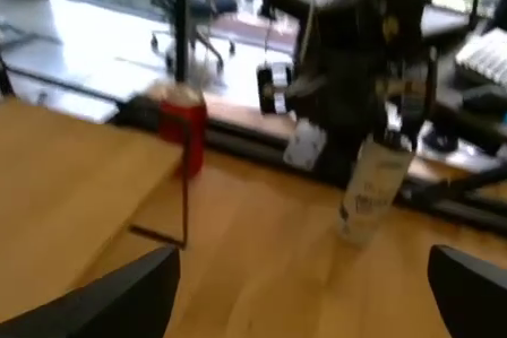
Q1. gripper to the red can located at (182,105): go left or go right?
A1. Left.

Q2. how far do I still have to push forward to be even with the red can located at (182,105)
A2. About 38.4 cm.

